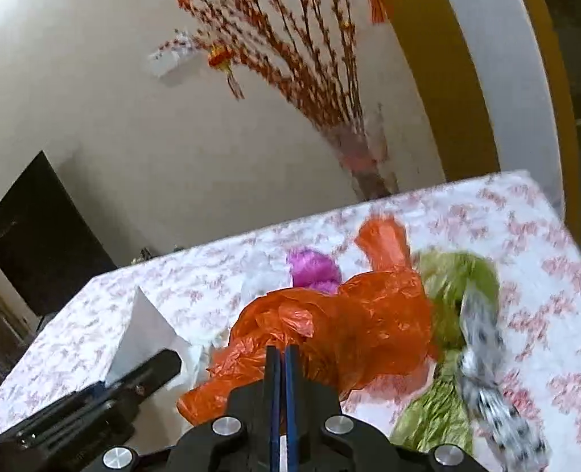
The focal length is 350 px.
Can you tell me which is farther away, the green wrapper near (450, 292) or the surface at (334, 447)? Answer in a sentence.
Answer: That would be the green wrapper near (450, 292).
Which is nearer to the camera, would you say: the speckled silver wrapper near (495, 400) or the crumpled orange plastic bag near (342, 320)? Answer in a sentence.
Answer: It looks like the crumpled orange plastic bag is nearer.
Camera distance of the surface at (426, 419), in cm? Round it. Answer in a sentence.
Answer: I'd estimate 22 centimetres.
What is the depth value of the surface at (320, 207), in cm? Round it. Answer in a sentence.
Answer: The camera is 108 centimetres from the surface at (320, 207).
